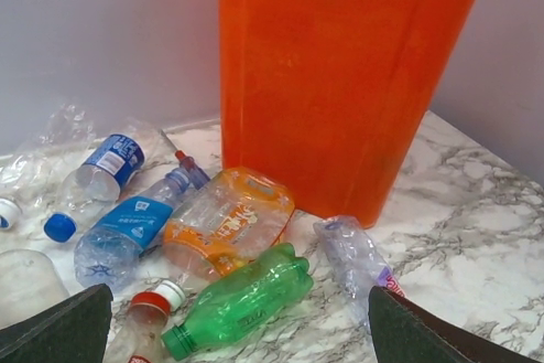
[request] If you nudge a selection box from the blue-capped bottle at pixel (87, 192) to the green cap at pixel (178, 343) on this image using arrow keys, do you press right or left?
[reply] right
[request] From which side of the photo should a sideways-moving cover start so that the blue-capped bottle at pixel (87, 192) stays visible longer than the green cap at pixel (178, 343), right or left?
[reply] right
